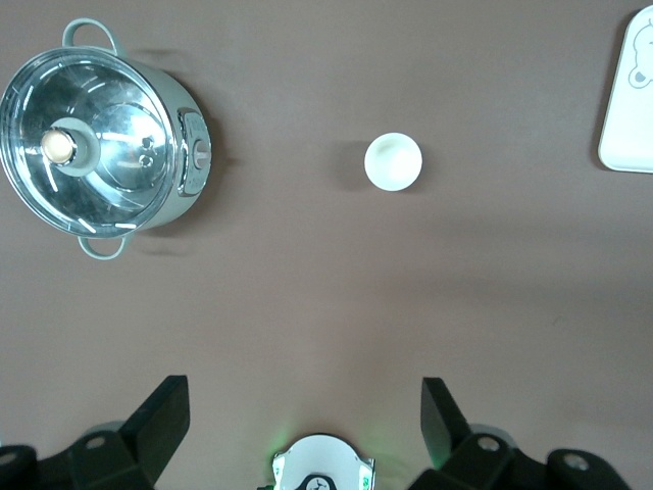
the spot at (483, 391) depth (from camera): 0.69 metres.
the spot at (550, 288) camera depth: 0.64 metres.
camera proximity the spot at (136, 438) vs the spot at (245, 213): The spot at (136, 438).
